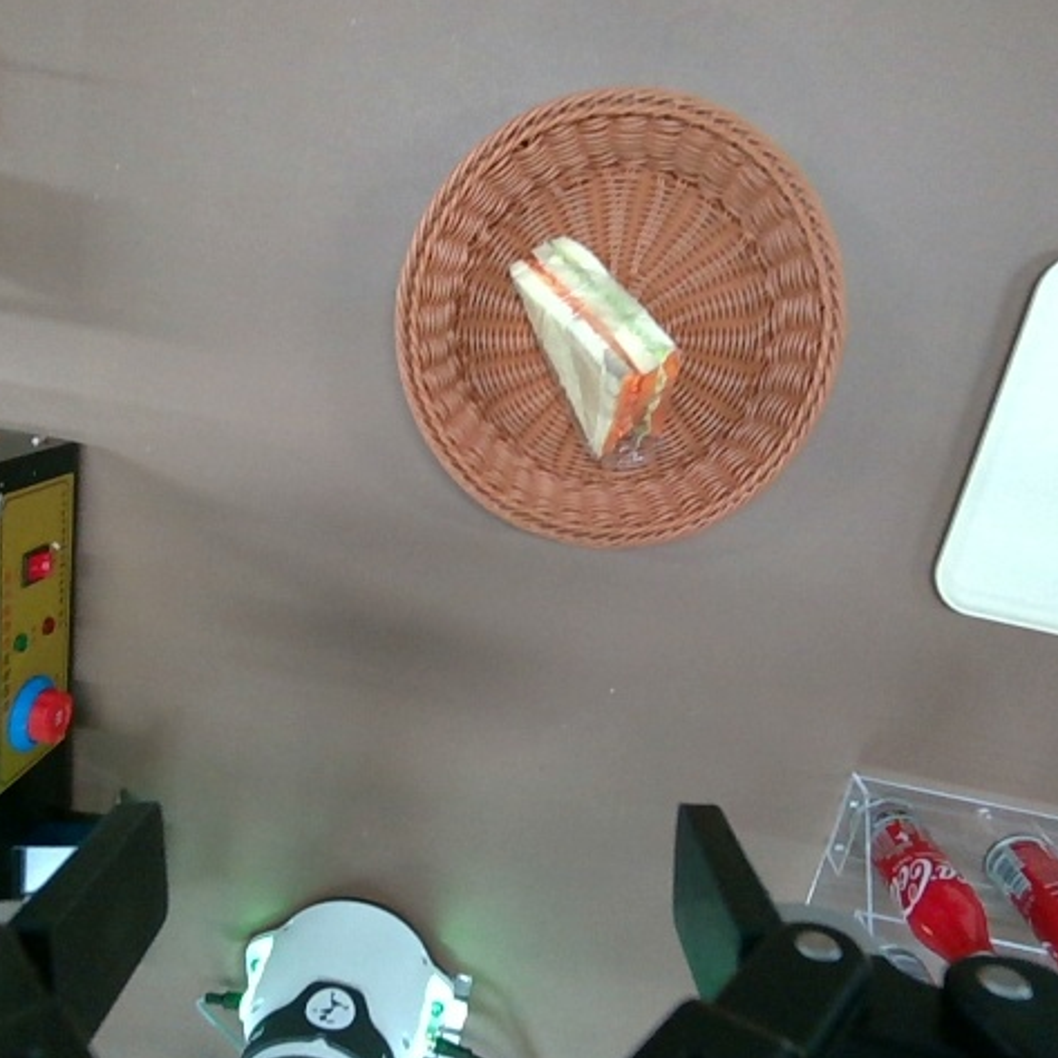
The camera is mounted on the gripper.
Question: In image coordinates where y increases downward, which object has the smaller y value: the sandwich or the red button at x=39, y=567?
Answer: the sandwich

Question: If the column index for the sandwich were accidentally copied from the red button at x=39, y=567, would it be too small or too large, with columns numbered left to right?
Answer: too small

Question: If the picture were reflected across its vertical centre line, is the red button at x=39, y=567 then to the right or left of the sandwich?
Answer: right

